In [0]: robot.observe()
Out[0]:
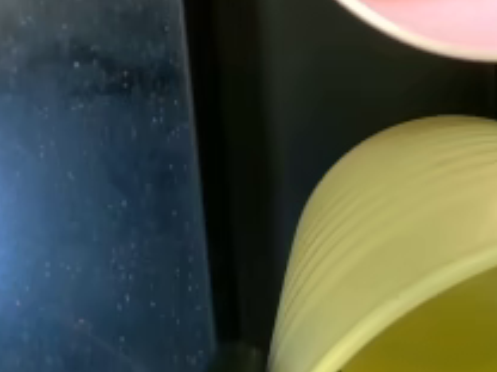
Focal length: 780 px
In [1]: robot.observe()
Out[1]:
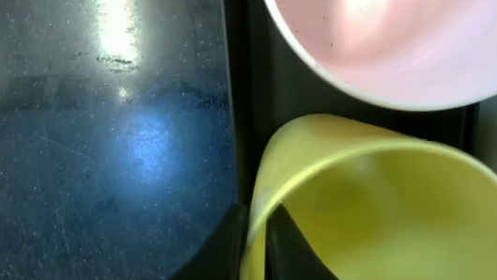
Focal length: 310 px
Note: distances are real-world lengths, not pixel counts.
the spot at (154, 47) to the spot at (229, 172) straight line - 8 cm.
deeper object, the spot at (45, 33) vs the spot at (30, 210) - The spot at (30, 210).
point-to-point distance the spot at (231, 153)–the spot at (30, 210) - 12 cm.
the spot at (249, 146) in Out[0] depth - 20 cm.
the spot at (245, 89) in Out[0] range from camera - 20 cm.
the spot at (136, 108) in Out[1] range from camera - 15 cm.
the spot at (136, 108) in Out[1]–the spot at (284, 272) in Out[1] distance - 12 cm.
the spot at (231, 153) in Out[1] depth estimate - 16 cm.
